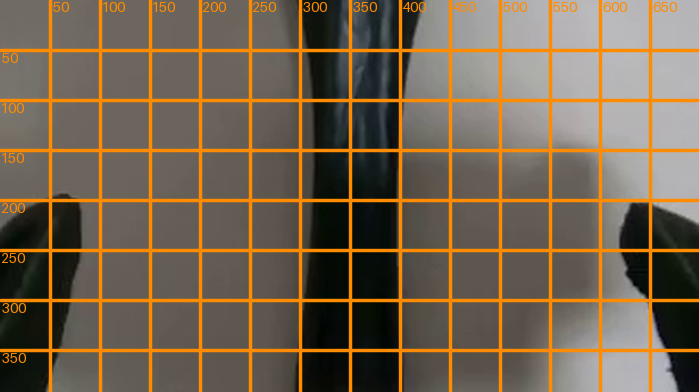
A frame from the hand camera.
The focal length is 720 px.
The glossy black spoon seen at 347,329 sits 13.6 cm from the camera.
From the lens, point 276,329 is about 14.5 cm away.
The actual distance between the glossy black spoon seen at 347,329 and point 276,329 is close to 1.7 cm.
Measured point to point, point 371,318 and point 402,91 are 4.3 cm apart.
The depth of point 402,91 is 13.7 cm.
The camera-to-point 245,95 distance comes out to 14.6 cm.
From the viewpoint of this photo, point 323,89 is 13.4 cm away.
